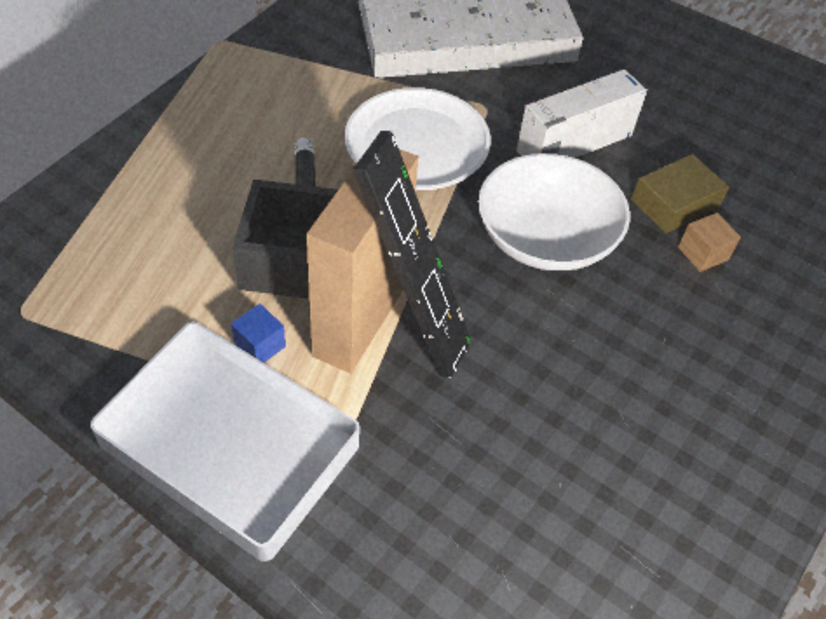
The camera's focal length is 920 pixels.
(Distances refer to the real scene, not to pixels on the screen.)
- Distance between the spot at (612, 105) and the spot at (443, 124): 157 mm
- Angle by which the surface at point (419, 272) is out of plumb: 22°
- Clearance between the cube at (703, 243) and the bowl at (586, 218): 51 mm
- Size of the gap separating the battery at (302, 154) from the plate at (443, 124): 29 mm
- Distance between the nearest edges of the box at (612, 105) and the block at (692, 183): 65 mm
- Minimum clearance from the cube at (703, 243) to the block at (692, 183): 17 mm
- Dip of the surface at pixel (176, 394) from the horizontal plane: 0°
